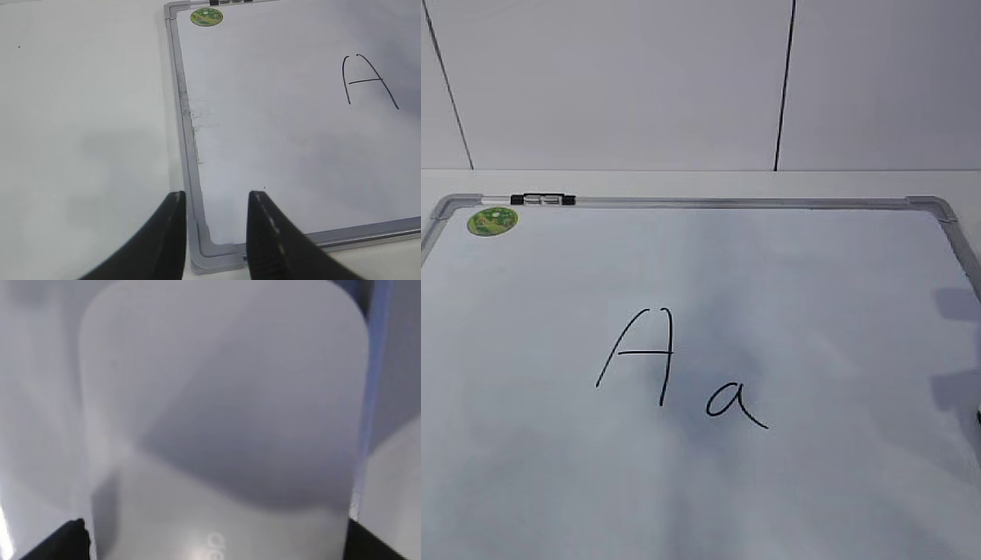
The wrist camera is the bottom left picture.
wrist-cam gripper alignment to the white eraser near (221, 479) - 0.3 cm to the right, 2.8 cm up
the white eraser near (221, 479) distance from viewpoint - 9.7 cm
